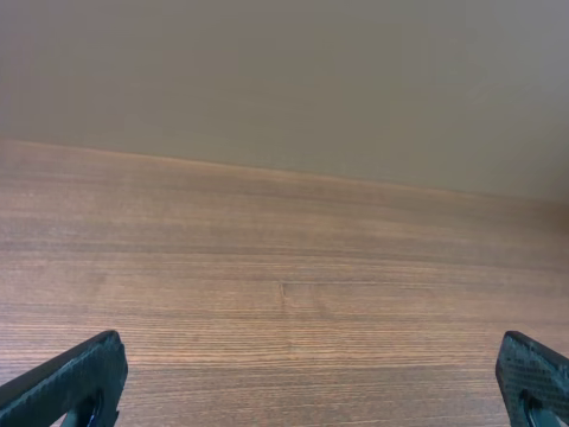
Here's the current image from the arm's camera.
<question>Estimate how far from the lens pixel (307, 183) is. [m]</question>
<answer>0.601 m</answer>
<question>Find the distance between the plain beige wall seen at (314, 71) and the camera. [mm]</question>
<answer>549 mm</answer>
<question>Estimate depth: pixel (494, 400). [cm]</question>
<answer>29.9 cm</answer>
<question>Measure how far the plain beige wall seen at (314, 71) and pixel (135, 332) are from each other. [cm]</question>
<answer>41.3 cm</answer>
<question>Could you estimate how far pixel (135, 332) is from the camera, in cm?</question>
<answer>30.9 cm</answer>
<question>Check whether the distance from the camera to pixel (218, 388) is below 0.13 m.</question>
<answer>No</answer>
